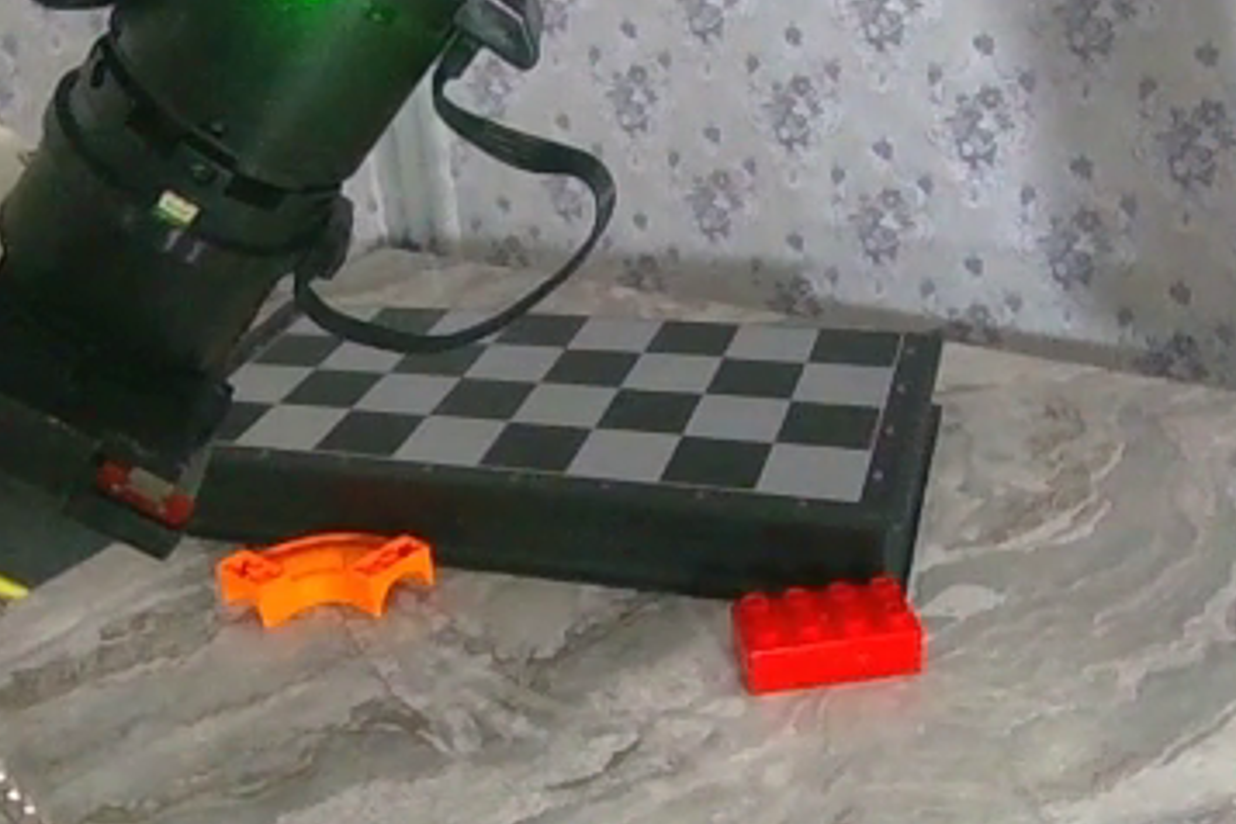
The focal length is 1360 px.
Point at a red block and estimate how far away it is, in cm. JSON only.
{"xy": [853, 631], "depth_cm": 48.4}
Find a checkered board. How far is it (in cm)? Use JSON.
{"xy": [683, 458], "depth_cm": 56.4}
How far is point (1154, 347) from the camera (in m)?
0.76
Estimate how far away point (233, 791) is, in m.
0.46
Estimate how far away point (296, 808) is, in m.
0.46
